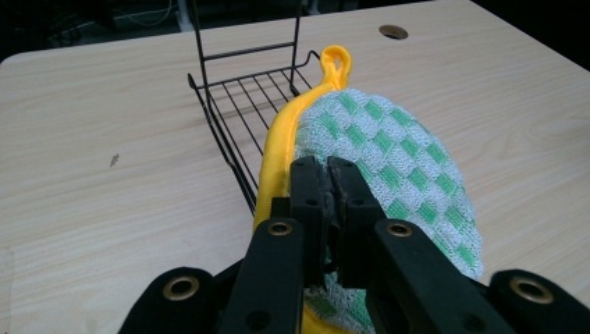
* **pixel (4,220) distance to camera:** 25 cm
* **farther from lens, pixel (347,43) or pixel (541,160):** Pixel (347,43)
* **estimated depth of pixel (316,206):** 8 cm
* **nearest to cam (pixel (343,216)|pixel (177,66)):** Pixel (343,216)
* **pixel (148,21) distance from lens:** 158 cm
